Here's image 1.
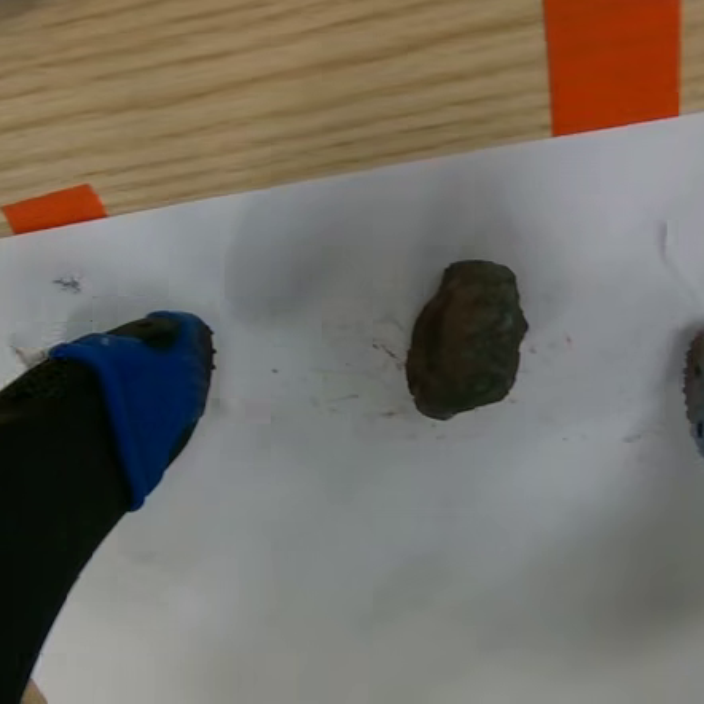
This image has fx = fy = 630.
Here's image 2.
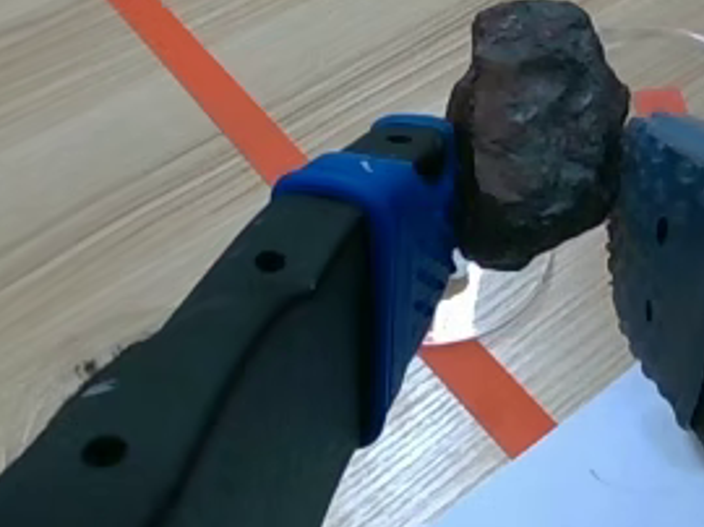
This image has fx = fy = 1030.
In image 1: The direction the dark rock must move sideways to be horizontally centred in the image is left.
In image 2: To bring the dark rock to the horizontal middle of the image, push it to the left.
